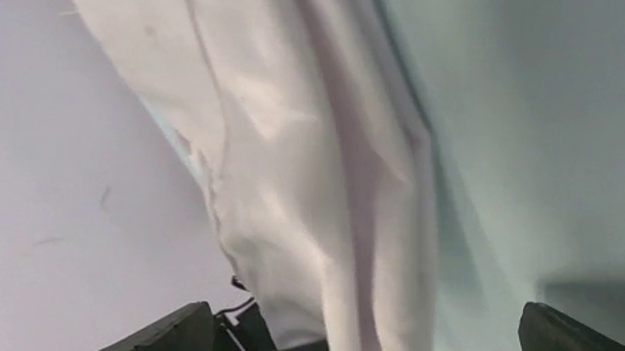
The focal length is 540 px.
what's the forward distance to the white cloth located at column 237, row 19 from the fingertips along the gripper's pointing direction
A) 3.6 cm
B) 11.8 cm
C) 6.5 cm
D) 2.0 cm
C) 6.5 cm
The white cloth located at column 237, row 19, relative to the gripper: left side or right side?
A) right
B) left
B) left
